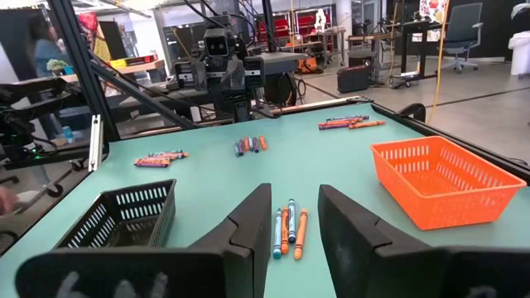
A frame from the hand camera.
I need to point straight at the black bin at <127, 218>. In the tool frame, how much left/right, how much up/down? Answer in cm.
22.4 cm to the left, 18.2 cm down
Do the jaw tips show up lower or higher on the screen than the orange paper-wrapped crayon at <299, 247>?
higher
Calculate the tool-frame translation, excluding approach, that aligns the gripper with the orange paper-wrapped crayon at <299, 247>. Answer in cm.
2.4 cm to the right, 15.7 cm down
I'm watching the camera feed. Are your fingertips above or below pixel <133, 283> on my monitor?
above
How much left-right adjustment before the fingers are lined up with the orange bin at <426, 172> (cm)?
22.8 cm to the right
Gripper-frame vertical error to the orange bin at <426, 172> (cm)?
11.9 cm down
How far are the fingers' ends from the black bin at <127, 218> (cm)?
37.8 cm
